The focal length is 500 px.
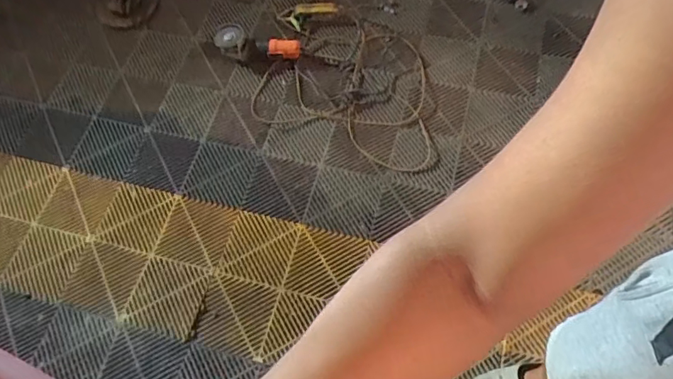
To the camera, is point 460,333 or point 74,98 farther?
point 74,98

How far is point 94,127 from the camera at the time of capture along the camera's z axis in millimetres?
1608

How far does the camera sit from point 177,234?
4.757 feet

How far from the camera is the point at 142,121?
1.62 metres

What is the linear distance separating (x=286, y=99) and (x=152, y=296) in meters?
0.71

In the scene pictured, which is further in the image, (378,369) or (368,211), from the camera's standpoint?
(368,211)

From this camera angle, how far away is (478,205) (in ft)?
0.96

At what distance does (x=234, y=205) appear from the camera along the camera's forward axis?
58.17 inches

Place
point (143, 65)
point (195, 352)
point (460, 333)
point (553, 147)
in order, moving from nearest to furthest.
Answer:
point (553, 147)
point (460, 333)
point (195, 352)
point (143, 65)

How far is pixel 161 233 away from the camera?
145.6 cm

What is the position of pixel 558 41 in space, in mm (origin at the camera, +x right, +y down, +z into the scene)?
(732, -489, 1654)

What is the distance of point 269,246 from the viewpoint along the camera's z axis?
142.3 cm

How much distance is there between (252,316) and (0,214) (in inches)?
33.11

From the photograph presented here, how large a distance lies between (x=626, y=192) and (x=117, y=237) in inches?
56.99

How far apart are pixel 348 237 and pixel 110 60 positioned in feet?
3.70

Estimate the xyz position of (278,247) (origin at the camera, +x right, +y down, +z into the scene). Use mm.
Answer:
(-163, 163, 1422)

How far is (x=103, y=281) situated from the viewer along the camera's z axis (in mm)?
1394

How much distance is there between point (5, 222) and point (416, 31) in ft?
4.63

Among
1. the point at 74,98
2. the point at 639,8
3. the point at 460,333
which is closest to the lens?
the point at 639,8

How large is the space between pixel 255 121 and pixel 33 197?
0.71 m

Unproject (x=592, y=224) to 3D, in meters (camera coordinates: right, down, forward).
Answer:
(0.123, 0.017, 0.241)

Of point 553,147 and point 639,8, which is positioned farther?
point 553,147

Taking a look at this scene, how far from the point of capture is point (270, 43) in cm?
157.3
